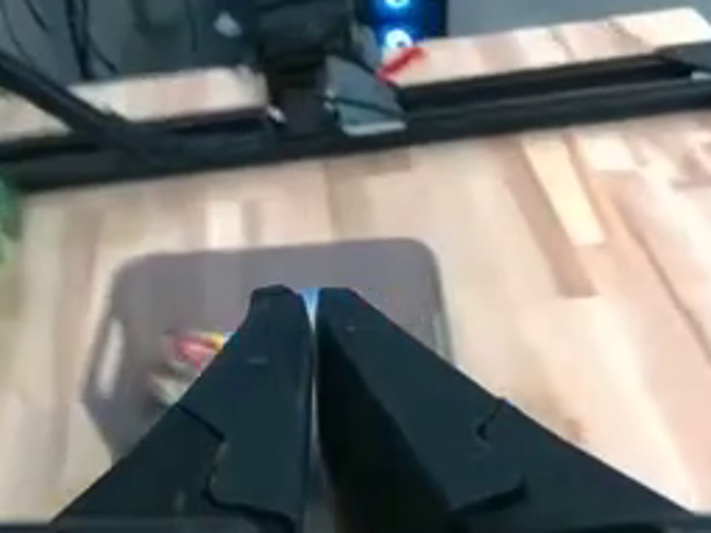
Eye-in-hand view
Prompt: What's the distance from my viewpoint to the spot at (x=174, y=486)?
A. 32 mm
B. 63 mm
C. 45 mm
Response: B.

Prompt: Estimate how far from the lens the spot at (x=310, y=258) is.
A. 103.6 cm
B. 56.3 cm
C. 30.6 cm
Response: B.

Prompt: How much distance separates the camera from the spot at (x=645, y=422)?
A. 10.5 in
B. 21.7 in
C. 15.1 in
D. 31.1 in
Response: B.

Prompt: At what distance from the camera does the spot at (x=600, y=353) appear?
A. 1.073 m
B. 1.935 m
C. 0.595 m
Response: C.

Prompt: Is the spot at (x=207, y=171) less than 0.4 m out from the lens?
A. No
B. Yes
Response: A.

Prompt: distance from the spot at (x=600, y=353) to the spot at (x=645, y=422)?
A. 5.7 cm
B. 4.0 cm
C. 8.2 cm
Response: A.

